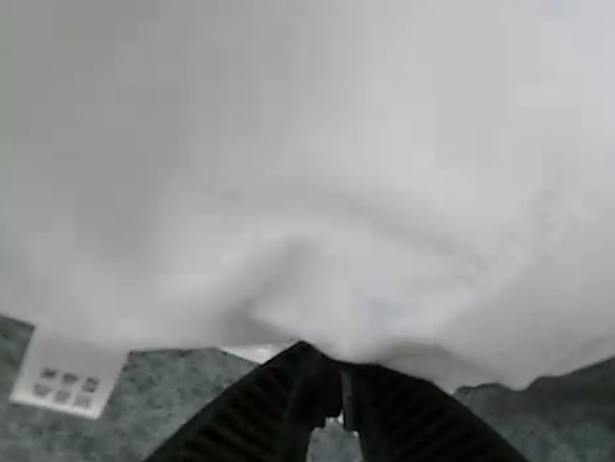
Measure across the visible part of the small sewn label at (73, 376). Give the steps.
True span ≈ 2.1 cm
Edges: (21, 363), (113, 387)
Span in the image = √((113 − 21)² + (387 − 363)²) = 95 px
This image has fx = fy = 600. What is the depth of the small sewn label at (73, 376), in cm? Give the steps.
Distance = focal length × true span ÷ span in the image = 600 × 2.1 ÷ 95 = 13.3 cm
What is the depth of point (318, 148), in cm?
11.4
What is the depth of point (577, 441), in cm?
12.7
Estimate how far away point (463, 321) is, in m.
0.124
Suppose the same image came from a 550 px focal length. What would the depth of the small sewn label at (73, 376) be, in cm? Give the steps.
Distance = focal length × true span ÷ span in the image = 550 × 2.1 ÷ 95 = 12.2 cm
